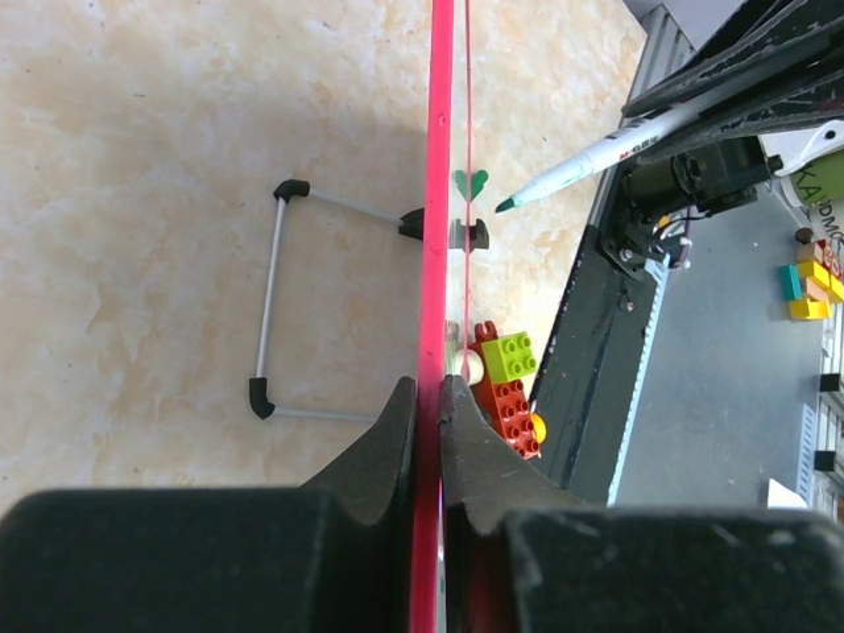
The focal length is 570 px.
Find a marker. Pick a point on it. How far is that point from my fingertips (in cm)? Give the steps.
Where the fingertips would meet: pixel (431, 390), depth ≈ 14.9 cm
Marker: pixel (649, 128), depth ≈ 19.1 cm
Ahead = object depth − fingertip depth = 19.1 − 14.9 = 4.2 cm
Right of the fingertips ≈ 7.3 cm
Down from the fingertips ≈ -8.2 cm
Total distance = √(ahead² + right² + down²) = √(4.2² + 7.3² + (-8.2)²) = 11.8 cm
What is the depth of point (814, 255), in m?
0.858
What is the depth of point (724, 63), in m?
0.175
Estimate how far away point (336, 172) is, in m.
0.409
